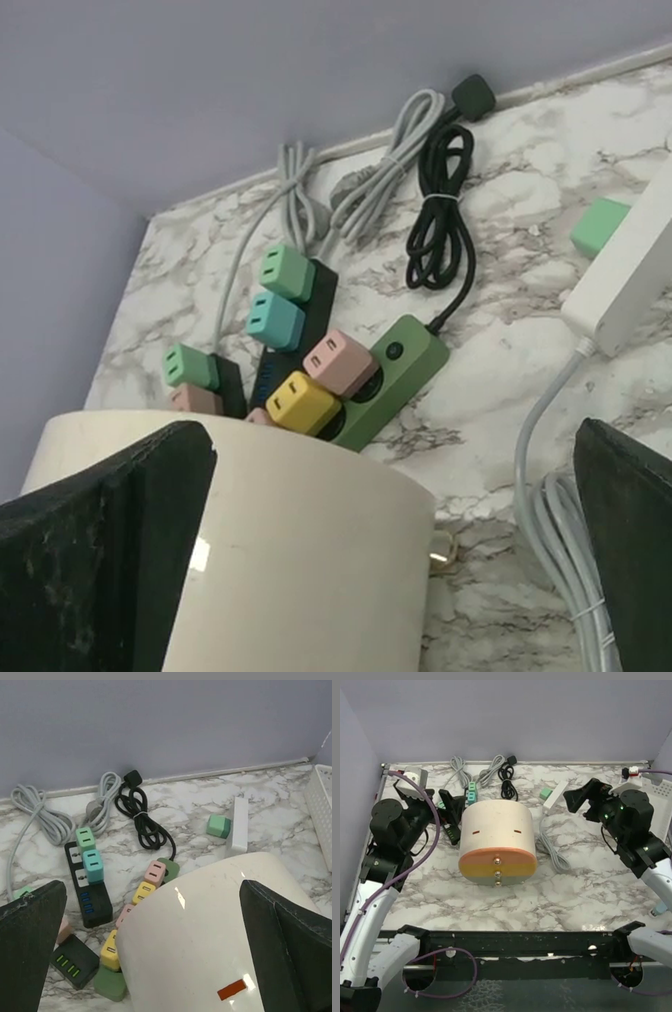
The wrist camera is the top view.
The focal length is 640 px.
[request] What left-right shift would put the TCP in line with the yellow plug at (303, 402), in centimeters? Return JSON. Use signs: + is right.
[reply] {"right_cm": -7.7}
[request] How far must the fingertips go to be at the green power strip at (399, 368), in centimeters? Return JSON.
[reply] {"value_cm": 35.6}
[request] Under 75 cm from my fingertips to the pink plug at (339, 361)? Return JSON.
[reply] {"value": true}
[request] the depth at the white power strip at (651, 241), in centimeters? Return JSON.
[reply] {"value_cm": 41.3}
